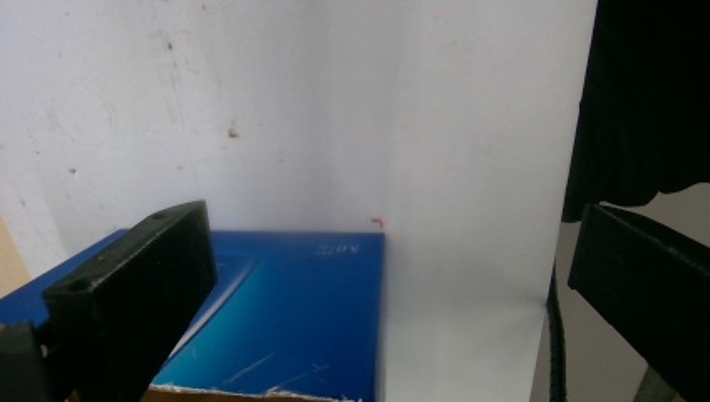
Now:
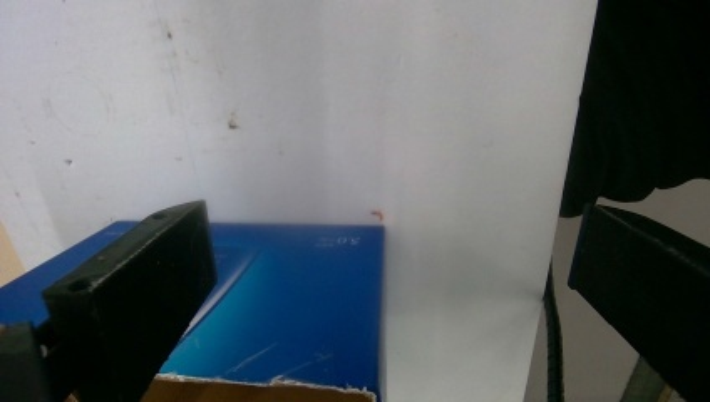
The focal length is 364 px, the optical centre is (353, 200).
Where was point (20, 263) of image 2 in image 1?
[26, 271]
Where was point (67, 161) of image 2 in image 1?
[71, 171]
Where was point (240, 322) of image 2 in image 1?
[238, 332]
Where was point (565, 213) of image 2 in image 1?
[566, 218]
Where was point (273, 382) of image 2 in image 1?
[269, 394]
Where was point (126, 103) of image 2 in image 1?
[128, 113]
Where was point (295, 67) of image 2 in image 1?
[294, 76]
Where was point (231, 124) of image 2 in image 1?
[232, 133]
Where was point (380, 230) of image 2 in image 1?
[381, 237]
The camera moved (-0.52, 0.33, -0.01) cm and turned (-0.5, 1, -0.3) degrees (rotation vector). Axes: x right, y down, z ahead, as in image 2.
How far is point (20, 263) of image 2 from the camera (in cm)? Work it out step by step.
In image 1: (26, 271)
Lens distortion: small
With the camera's turn undone = (26, 271) rotated by (0.5, -1, 0.3) degrees = (15, 267)
Parallax in x = 15 - 20 = -5 px, too small to triangulate
Estimated depth: about 35.8 cm
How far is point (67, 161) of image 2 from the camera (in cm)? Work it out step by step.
In image 1: (71, 171)
Lens distortion: small
With the camera's turn undone = (71, 171) rotated by (0.5, -1, 0.3) degrees = (61, 166)
Parallax in x = 61 - 67 = -6 px, too small to triangulate
Estimated depth: about 31.0 cm
